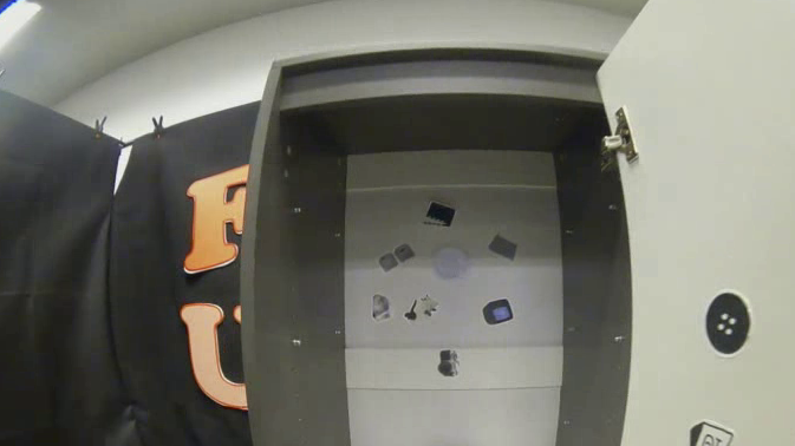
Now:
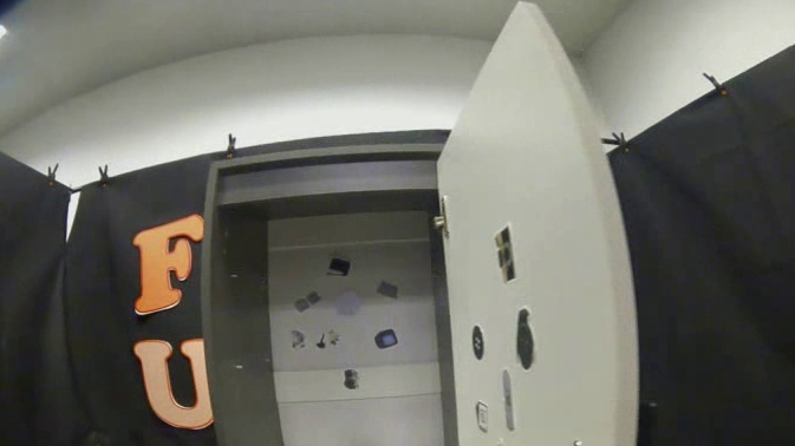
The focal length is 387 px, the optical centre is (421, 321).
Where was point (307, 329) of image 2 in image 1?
[394, 295]
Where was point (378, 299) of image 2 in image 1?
[490, 259]
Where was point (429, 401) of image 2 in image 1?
[546, 397]
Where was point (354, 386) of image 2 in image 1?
[452, 372]
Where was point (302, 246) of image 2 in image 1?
[392, 187]
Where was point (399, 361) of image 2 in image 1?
[513, 342]
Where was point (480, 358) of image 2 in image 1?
[731, 349]
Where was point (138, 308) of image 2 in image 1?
[188, 266]
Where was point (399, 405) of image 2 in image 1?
[508, 400]
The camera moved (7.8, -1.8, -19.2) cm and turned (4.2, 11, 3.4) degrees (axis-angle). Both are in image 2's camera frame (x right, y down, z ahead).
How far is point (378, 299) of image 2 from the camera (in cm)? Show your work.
In image 1: (490, 259)
Lens distortion: too large to triangulate
Depth by eye ≈ 81.0 cm
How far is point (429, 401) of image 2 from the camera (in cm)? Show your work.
In image 1: (546, 397)
Lens distortion: too large to triangulate
Depth by eye ≈ 79.3 cm
